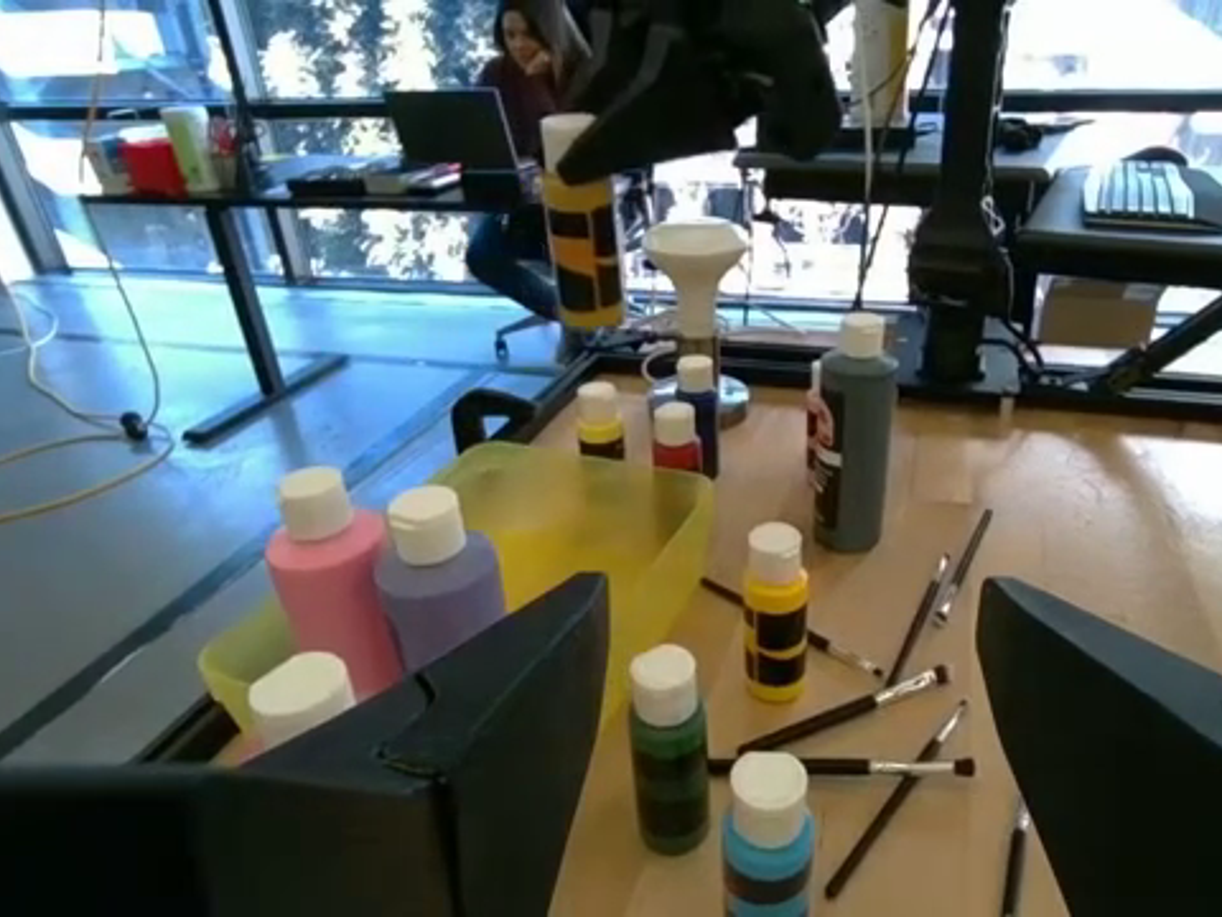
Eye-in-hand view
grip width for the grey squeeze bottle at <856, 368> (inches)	2
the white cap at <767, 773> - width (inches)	1
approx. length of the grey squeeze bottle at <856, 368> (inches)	7
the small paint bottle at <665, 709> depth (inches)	13
